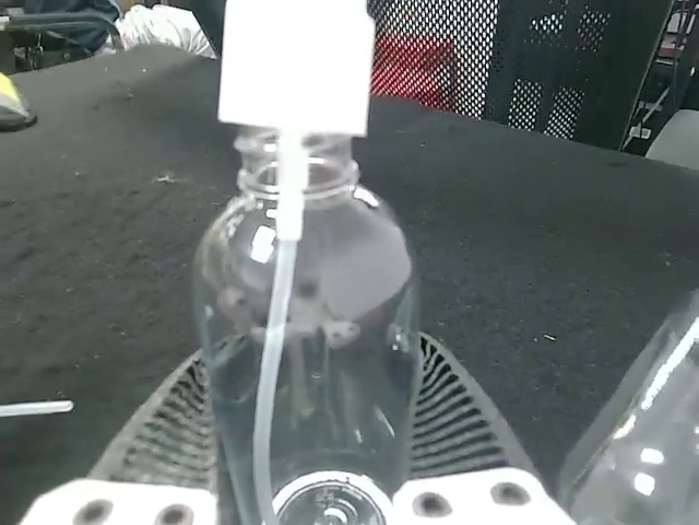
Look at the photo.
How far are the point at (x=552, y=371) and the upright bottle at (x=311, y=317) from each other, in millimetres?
~100 millimetres.
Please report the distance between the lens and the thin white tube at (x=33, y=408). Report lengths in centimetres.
~16.6 centimetres.
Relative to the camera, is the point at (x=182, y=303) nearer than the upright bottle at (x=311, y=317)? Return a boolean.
False
